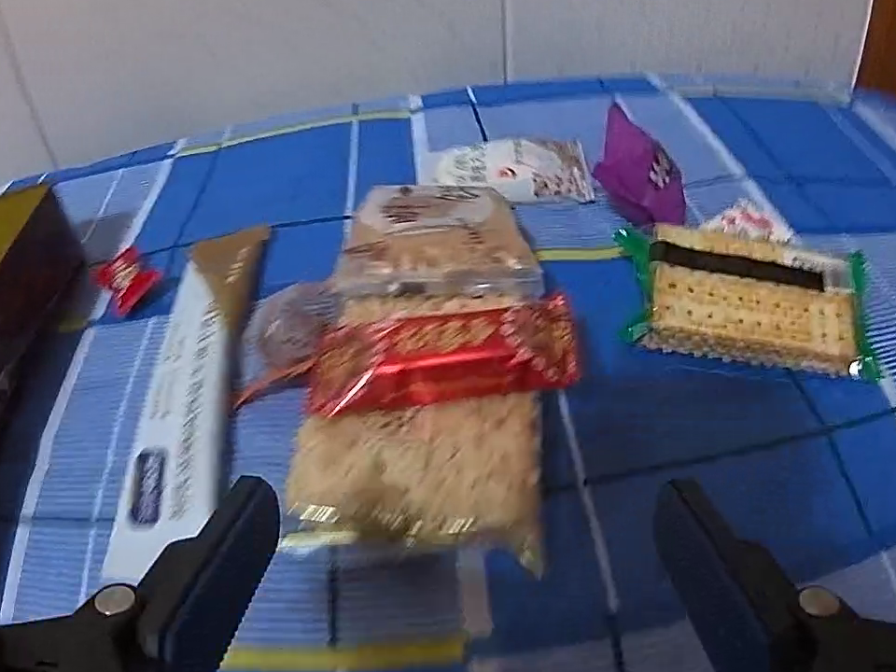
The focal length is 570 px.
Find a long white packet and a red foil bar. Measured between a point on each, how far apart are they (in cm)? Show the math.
Long white packet: at (189, 411), depth ≈ 19.0 cm
Red foil bar: at (450, 364), depth ≈ 16.6 cm
Difference in the image plane ≈ 9.9 cm
Depth difference = 19.0 - 16.6 = 2.4 cm
Distance = sqrt(difference in the image plane^2 + depth difference^2) = sqrt(9.9^2 + 2.4^2) = 10.2 cm
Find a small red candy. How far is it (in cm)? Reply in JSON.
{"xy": [128, 280], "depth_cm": 24.1}
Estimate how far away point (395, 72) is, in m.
0.40
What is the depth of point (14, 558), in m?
0.15
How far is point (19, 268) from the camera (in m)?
0.21
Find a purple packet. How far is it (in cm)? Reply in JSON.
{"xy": [641, 177], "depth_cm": 24.2}
